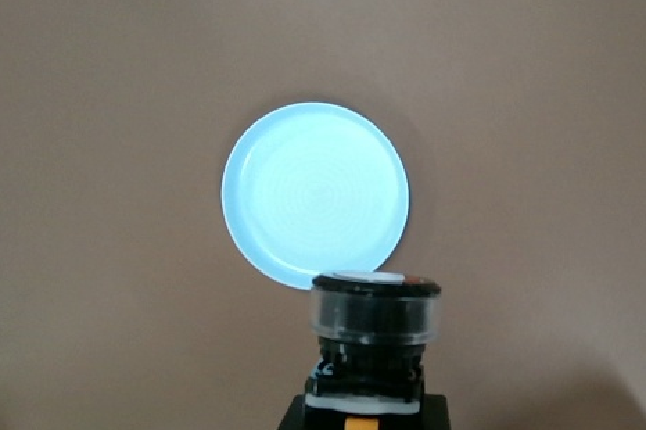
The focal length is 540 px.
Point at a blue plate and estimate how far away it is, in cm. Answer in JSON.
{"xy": [315, 187], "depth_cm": 54.5}
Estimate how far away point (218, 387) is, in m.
0.58
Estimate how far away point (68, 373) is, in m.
0.58
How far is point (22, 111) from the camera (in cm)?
53.9
